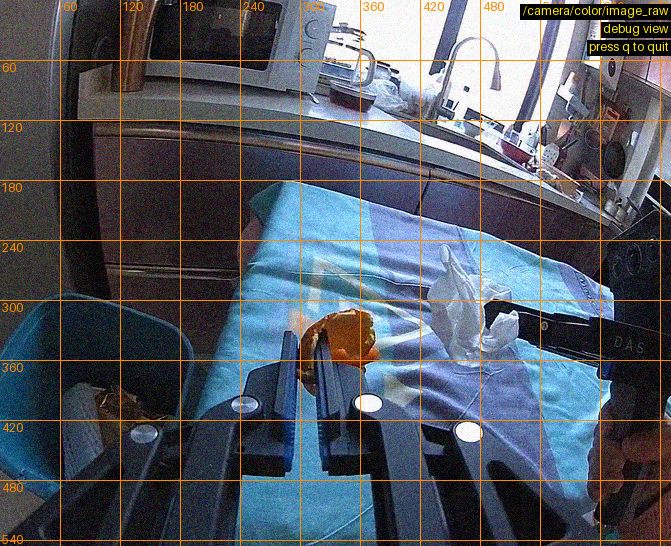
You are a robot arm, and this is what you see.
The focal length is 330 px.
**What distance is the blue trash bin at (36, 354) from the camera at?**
0.222 m

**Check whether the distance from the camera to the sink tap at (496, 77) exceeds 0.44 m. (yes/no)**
yes

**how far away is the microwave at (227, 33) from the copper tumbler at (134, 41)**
0.227 m

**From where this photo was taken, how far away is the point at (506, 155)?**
1.211 m

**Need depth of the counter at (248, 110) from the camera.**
0.509 m

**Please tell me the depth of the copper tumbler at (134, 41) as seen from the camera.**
0.389 m

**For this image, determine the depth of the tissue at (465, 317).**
0.153 m

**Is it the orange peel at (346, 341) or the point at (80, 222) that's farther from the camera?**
the point at (80, 222)

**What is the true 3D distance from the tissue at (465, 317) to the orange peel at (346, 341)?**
0.063 m

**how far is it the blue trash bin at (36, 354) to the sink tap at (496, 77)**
1.362 m

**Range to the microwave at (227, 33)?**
0.544 m

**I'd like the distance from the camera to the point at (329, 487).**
0.169 m

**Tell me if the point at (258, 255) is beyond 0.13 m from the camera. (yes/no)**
yes

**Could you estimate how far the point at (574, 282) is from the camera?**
0.544 m

